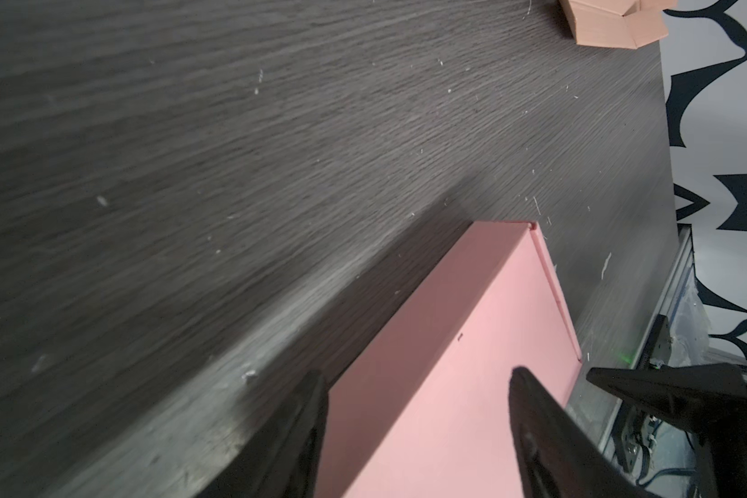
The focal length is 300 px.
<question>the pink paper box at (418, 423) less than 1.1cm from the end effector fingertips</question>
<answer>No.</answer>
